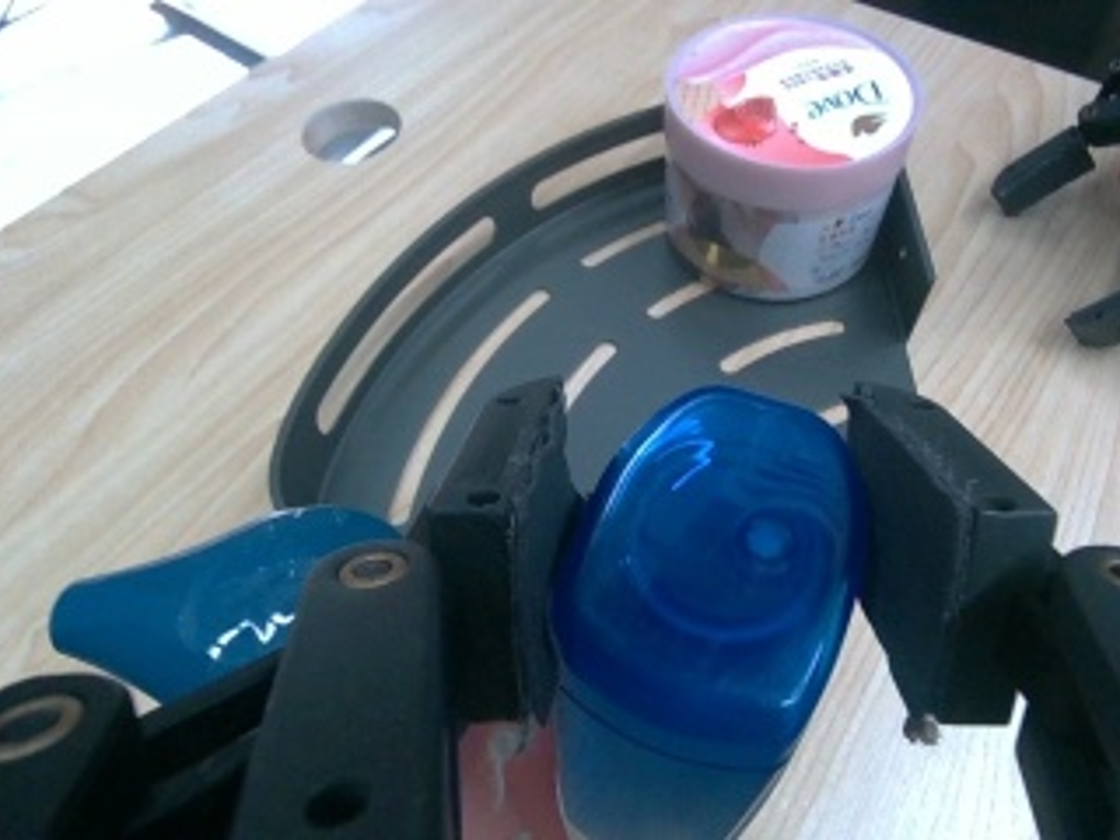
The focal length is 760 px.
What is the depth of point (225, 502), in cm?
27.3
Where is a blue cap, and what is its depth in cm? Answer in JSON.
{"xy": [743, 610], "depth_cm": 8.6}
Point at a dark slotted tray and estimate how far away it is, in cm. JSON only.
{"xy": [540, 288], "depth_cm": 32.4}
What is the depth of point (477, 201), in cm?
30.1
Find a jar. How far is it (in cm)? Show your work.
Position in the image: (792, 96)
Edges: (670, 159), (904, 159)
Apparent size = 904 - 670 = 234 px
True size ≈ 8.5 cm
Depth = focal length · true size / apparent size = 760 · 8.5 / 234 = 27.6 cm
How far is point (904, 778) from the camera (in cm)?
22.2
